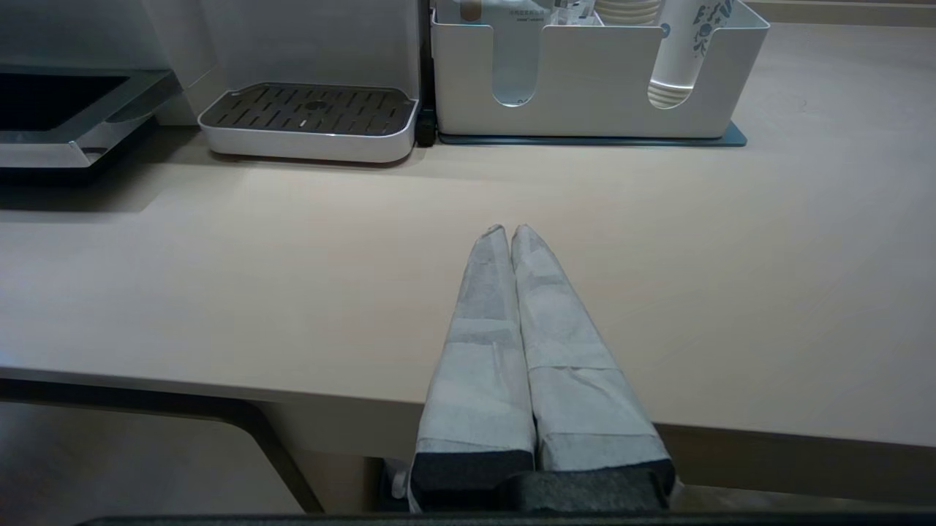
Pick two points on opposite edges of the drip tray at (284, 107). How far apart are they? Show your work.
Physical size ≈ 18.6 cm
Edges: (213, 104), (411, 114)
Size in the image = √((411 - 213)² + (114 - 104)²) = 198 px
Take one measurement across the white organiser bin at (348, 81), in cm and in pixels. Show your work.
Physical size ≈ 19.3 cm
Edges: (226, 81), (419, 81)
Size in the image = 419 - 226 = 193 px
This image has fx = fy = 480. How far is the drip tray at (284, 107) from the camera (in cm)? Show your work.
Distance from the camera = focal length · physical size / size in the image = 480 · 18.6 / 198 = 45.1 cm
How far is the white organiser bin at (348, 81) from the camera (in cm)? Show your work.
Distance from the camera = focal length · physical size / size in the image = 480 · 19.3 / 193 = 48.0 cm
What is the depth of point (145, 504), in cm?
42.2
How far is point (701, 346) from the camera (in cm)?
28.7
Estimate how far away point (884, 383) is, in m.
0.271
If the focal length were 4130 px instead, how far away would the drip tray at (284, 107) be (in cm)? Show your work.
Distance from the camera = focal length · physical size / size in the image = 4130 · 18.6 / 198 = 388.0 cm
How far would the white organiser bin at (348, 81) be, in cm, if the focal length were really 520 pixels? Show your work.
Distance from the camera = focal length · physical size / size in the image = 520 · 19.3 / 193 = 52.0 cm
